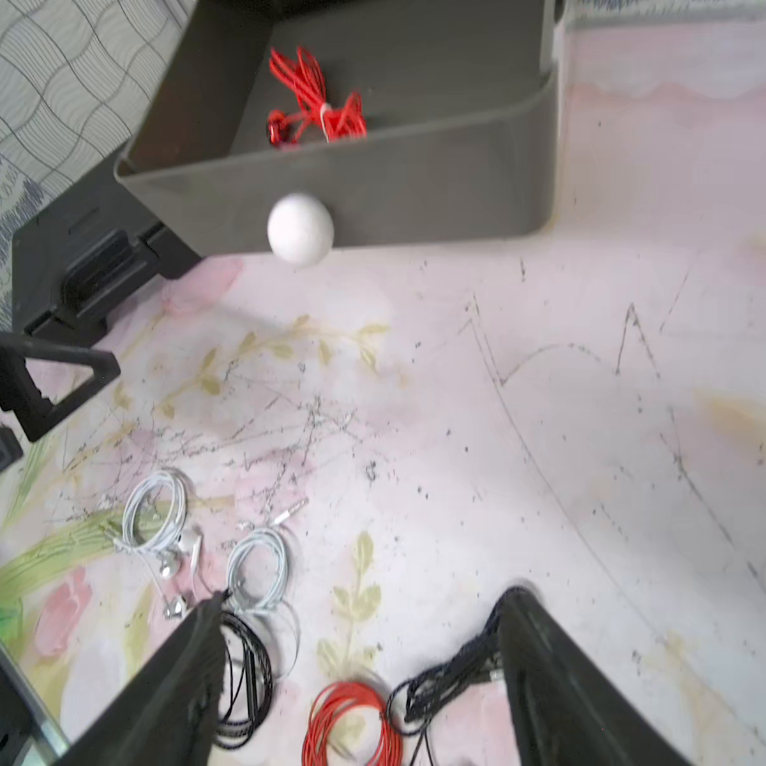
To grasp the white knob seen at x=299, y=219, the gripper must open about 2.8 cm.
The red coil seen at x=304, y=78 is at a depth of 24.7 cm.
The 3D distance between the white knob seen at x=299, y=219 and the red coil seen at x=304, y=78 comes to 11.9 cm.
